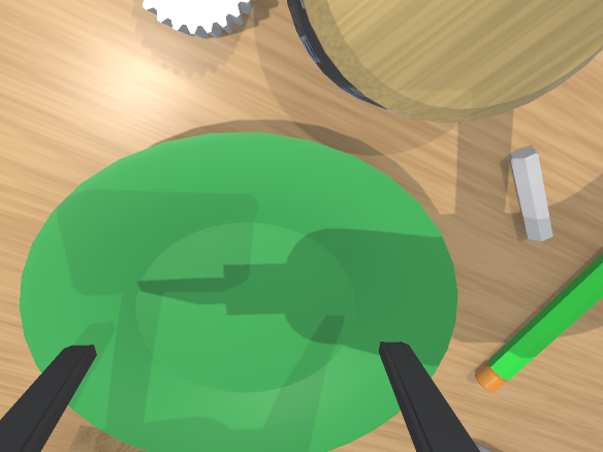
<question>My fingers need to get to the driver bit. Left or right, up or down, forward or back, by how much each? Reply in plain English.</question>
<answer>10.7 centimeters right, 3.9 centimeters up and 3.4 centimeters forward in the hand's frame.</answer>
<question>How far is the pencil displaced sideways from the gripper fingers? Reply in plain English.</question>
<answer>13.6 centimeters right, approximately.</answer>
<question>Which way is the surface at <524, 65> from the gripper, left or right? Reply in plain English.</question>
<answer>Right, that's it.</answer>
<question>How much space is there between your fingertips and the surface at <382, 248>? Reply in plain English.</question>
<answer>6.3 centimeters in a straight line.</answer>
<question>tcp to the plate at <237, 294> along the approach axis, how far
Reply in plain English.</question>
<answer>Approx. 3.4 centimeters.</answer>
